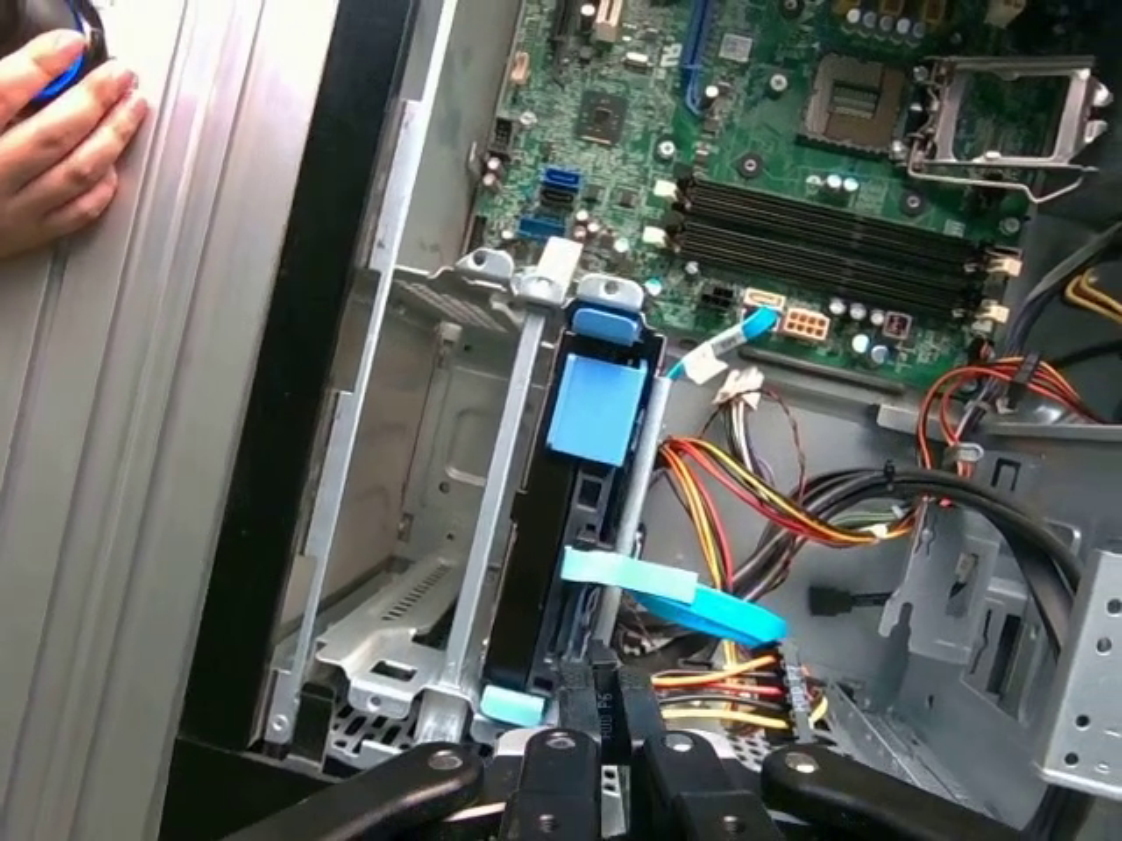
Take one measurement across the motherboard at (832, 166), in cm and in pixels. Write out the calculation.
Real size: about 24.4 cm
Edge pixels: (503, 94), (1030, 210)
Size in pixels = sqrt((1030 - 503)^2 + (210 - 94)^2) = 540 px
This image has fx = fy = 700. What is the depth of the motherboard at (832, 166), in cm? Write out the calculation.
Distance from the camera = focal length * real size / size in pixels = 700 * 24.4 / 540 = 31.6 cm
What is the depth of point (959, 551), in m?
0.273
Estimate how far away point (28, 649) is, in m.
0.368
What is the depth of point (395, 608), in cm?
24.9
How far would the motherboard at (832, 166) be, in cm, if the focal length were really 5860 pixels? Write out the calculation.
Distance from the camera = focal length * real size / size in pixels = 5860 * 24.4 / 540 = 264.8 cm
